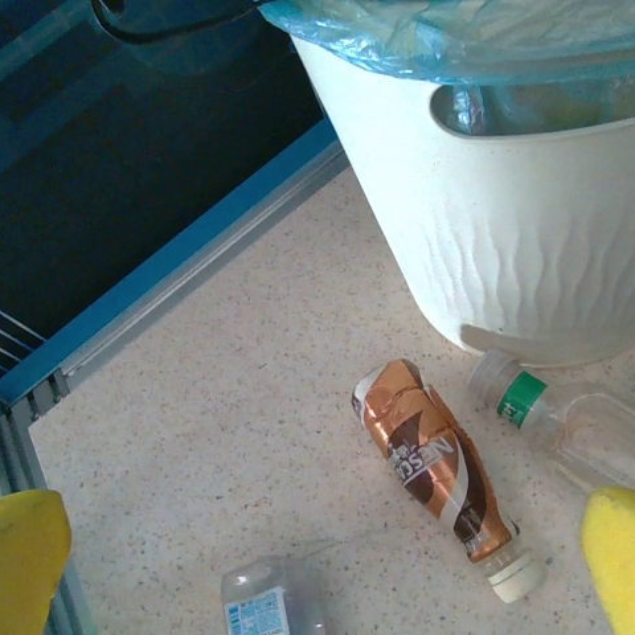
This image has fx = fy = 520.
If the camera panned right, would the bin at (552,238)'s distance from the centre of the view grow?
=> no
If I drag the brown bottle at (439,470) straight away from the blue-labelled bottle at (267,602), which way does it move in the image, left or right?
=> right
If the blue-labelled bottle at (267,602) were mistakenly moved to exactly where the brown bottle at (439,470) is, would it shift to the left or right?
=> right
